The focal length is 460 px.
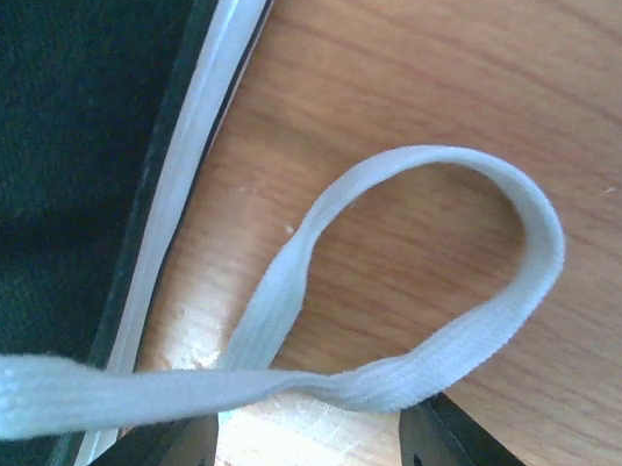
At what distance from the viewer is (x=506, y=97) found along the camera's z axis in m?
0.089

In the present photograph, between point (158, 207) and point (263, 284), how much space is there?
0.027 m

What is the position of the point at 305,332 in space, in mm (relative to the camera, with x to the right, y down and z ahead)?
(-1, 22, 102)

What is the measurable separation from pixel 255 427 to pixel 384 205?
61 millimetres

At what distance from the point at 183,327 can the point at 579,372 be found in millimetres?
89

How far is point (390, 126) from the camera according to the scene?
3.62 inches

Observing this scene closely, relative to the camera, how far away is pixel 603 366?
9.8cm

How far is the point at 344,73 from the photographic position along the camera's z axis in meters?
0.091

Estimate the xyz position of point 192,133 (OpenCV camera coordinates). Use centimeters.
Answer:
(-2.3, -1.9, 8.8)

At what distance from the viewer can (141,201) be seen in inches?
3.51

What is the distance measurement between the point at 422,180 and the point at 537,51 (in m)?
0.032

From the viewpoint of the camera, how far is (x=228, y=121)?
0.308ft

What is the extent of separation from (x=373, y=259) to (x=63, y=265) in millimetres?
63

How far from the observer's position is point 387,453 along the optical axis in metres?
0.106

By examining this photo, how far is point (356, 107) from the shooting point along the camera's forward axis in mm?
92

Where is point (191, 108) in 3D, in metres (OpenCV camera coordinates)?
(-0.023, -0.023, 0.086)

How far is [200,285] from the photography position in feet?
0.332

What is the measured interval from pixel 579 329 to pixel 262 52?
0.088 meters
